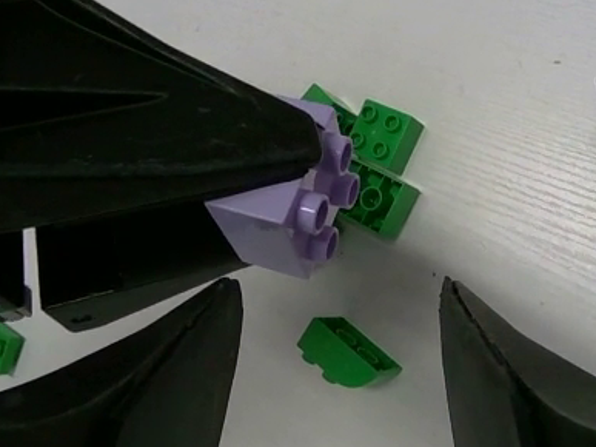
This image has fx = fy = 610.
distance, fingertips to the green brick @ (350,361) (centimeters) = 16.9
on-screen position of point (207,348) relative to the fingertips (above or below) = below
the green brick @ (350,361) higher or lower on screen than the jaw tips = lower
